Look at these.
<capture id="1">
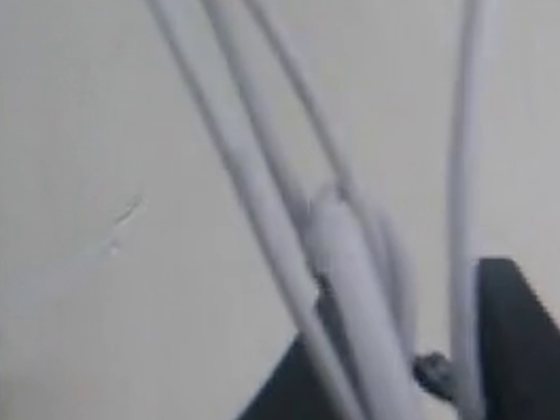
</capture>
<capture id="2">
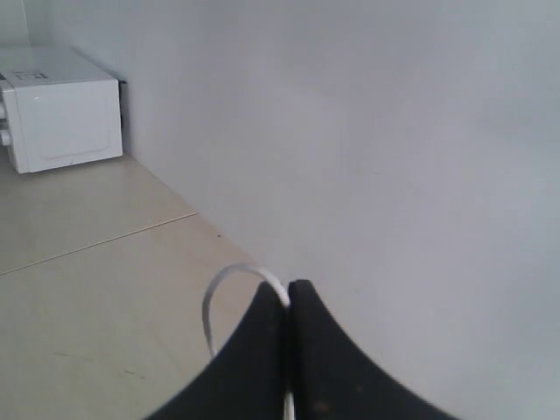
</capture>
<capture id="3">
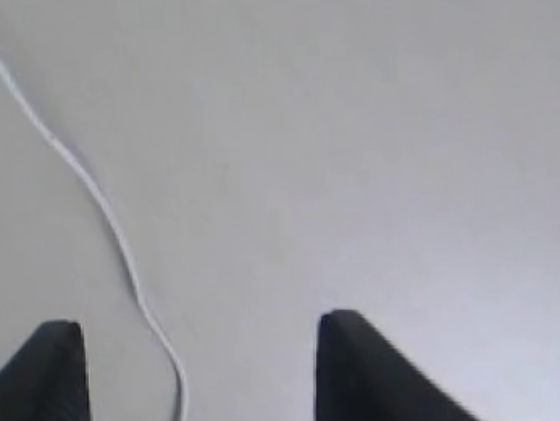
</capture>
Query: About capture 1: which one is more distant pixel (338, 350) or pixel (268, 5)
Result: Pixel (268, 5).
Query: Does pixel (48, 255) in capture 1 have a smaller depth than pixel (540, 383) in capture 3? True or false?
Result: False.
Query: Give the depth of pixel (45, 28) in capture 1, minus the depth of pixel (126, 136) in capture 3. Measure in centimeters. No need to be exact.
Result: 43 centimetres.
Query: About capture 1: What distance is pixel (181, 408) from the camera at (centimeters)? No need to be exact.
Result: About 42 centimetres.
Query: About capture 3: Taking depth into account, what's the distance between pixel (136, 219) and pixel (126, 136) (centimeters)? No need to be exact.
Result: About 2 centimetres.
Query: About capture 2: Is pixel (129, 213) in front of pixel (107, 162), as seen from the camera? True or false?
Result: True.
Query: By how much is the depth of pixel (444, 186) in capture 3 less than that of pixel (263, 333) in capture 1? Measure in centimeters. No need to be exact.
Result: 22 centimetres.
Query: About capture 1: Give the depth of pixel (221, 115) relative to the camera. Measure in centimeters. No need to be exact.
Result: About 51 centimetres.
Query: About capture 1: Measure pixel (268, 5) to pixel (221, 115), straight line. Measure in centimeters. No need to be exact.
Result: About 7 centimetres.
